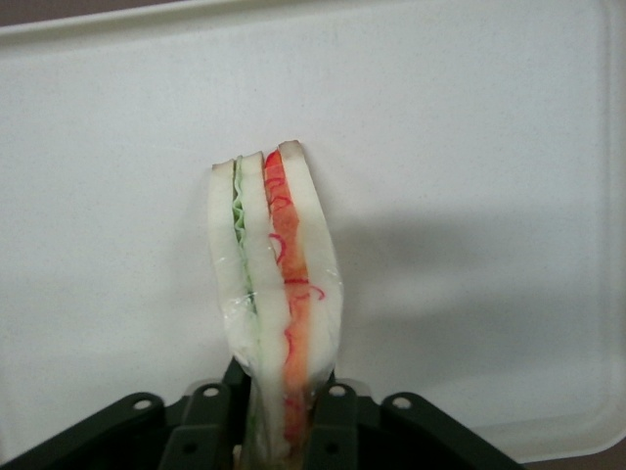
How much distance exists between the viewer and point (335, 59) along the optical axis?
0.191 m

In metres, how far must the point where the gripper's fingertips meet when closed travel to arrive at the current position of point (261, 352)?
0.042

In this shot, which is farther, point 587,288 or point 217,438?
point 587,288

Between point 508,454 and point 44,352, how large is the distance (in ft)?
0.896

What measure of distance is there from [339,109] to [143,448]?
166 millimetres

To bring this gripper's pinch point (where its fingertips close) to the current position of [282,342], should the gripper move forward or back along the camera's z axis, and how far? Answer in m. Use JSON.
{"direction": "back", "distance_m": 0.037}

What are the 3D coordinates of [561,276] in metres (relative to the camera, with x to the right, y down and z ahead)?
(0.138, 0.020, 0.211)

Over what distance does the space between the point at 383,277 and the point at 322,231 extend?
77 mm

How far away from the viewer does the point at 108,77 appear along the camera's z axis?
0.191 m

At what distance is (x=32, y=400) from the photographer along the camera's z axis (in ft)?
0.717

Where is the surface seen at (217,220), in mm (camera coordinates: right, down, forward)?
(-39, -8, 152)

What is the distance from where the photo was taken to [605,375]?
0.220m

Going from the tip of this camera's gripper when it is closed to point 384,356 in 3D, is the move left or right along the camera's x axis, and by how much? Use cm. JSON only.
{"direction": "right", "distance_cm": 5.2}

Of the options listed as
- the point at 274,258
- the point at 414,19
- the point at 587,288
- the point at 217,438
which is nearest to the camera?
the point at 217,438

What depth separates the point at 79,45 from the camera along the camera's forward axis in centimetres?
18.8

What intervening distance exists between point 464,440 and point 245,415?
70 mm

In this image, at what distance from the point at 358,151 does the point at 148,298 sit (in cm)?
14.0

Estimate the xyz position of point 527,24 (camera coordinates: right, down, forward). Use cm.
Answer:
(10.6, -10.8, 18.9)

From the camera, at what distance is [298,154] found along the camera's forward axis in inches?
6.71

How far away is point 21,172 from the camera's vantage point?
19.8cm

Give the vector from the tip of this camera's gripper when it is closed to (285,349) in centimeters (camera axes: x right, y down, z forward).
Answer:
(0.2, -1.6, -3.8)

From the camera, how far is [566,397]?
0.730 ft

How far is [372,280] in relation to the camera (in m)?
0.210

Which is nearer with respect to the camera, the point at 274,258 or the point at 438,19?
the point at 274,258

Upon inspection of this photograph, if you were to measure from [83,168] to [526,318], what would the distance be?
25.6 cm

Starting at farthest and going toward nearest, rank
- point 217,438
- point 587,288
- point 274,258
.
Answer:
point 587,288 > point 274,258 > point 217,438

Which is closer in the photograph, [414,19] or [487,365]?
[414,19]
